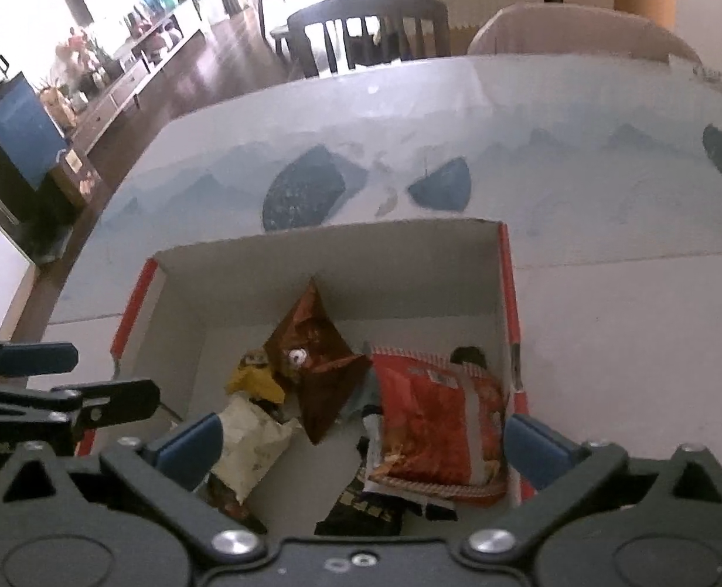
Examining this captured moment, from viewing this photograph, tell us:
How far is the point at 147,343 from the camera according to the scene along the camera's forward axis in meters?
0.306

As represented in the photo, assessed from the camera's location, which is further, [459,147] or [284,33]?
[284,33]

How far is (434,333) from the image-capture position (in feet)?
1.064

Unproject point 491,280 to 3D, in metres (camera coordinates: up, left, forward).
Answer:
(0.010, -0.093, 0.303)

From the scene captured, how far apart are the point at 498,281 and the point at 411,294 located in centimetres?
6.6

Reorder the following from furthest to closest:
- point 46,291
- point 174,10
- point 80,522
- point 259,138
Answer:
point 174,10, point 46,291, point 259,138, point 80,522

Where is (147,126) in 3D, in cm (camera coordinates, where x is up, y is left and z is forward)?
(118.7, 149.0, 264.6)

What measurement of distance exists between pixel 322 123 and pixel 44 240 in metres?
2.229

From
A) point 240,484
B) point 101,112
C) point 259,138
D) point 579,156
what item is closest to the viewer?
point 240,484

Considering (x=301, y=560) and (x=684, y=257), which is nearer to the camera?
(x=301, y=560)

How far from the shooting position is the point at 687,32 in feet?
1.674

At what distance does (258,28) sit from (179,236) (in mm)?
3971

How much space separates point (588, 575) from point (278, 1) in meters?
4.088

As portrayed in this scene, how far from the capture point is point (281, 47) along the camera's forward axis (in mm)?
2814

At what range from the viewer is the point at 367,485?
0.237 m

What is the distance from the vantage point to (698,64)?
0.494 m

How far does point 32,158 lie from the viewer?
1.795 meters

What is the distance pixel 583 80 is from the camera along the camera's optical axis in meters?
0.506

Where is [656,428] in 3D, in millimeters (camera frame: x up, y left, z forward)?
(-90, -202, 238)

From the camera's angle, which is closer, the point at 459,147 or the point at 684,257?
the point at 684,257

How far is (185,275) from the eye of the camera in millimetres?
336

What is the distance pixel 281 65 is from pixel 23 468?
125.98 inches

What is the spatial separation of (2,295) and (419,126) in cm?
220.6
